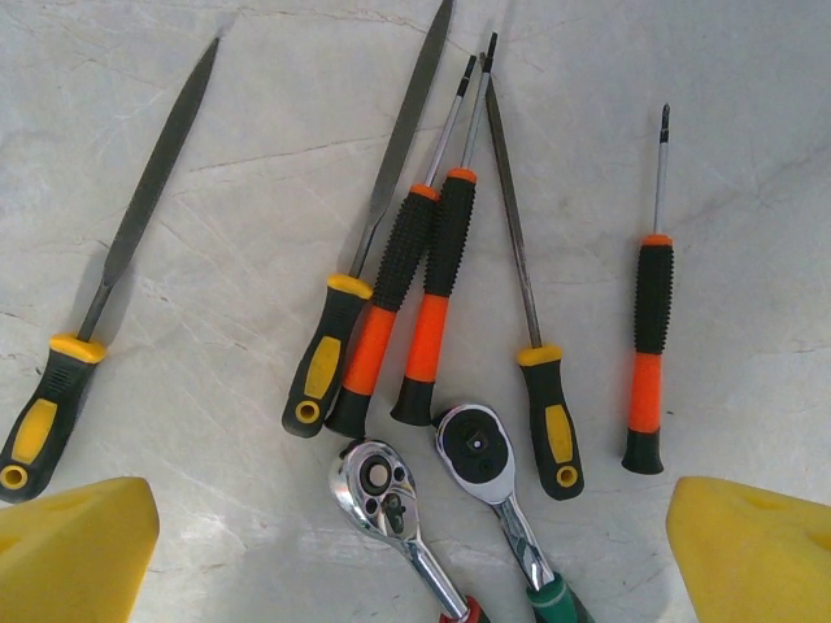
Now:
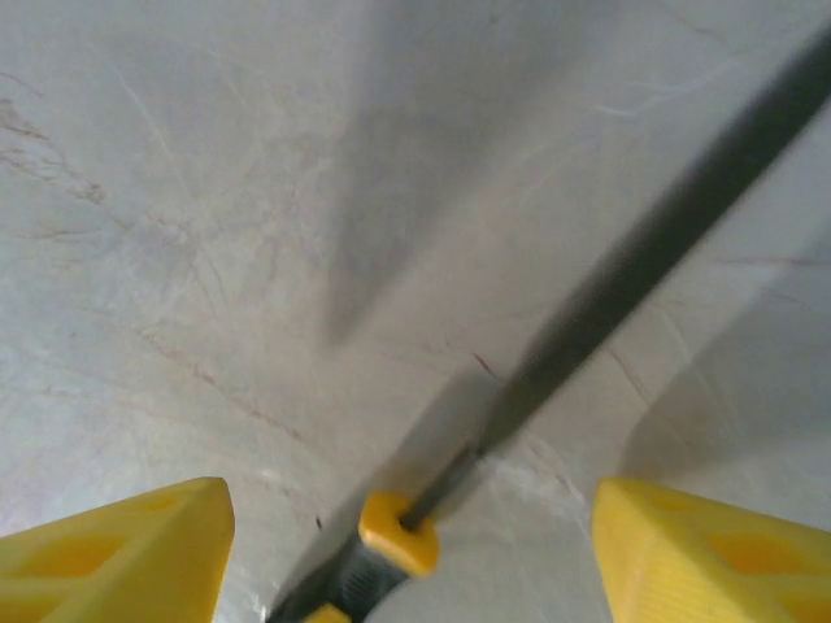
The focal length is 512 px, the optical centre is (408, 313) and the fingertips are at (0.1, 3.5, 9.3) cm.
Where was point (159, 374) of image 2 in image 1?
out of view
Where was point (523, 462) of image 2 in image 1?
[142, 294]
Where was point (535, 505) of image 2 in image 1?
[156, 318]
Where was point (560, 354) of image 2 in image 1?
[132, 228]
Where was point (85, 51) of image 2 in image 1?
out of view
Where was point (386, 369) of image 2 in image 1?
[54, 260]
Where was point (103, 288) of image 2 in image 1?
out of view
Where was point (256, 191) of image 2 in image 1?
out of view
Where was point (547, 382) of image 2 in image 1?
[131, 243]
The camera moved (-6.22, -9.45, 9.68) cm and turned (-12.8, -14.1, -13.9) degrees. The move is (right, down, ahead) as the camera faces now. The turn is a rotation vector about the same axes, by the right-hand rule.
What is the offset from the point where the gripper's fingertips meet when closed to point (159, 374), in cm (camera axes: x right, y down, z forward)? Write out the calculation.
In image 1: out of view, so can't triangulate
Depth by eye ≈ 10.4 cm
Right of the camera = (x − centre x) × depth ÷ focal length = (159 − 408) × 10.4 ÷ 512 = -5.1 cm
Down from the camera = (y − centre y) × depth ÷ focal length = (374 − 313) × 10.4 ÷ 512 = 1.2 cm
From the fingertips = (right, down, depth) − fingertips = (-5.1, 1.2, 10.4) − (0.1, 3.5, 9.3) = (-5.2, -2.3, 1.1) cm
Is that point where the fingertips would close? no
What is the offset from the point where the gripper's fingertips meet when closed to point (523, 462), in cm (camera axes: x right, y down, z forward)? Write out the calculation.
In image 1: (142, 294)
Lens distortion: small
Without the rotation = (142, 294) rotated by (12.8, 14.1, 13.9) degrees = (303, 137)
Shift in y = 137 − 462 = -325 px
Pixels from centre = 137 − 313 = -176 px
Depth = (focal length × move down − pixels from centre × move ahead) ÷ shift = (512 × (-9.45) − (-176) × 9.68) ÷ (-325) = (-4838.4 − (-1703.68)) ÷ (-325) = -3134.72 ÷ (-325) = 9.6 cm
Right of the camera = (x − centre x) × depth ÷ focal length = (523 − 408) × 9.6 ÷ 512 = 2.2 cm
Down from the camera = (y − centre y) × depth ÷ focal length = (462 − 313) × 9.6 ÷ 512 = 2.8 cm
From the fingertips = (right, down, depth) − fingertips = (2.2, 2.8, 9.6) − (0.1, 3.5, 9.3) = (2.1, -0.7, 0.3) cm
Is that point where the fingertips would close? maybe
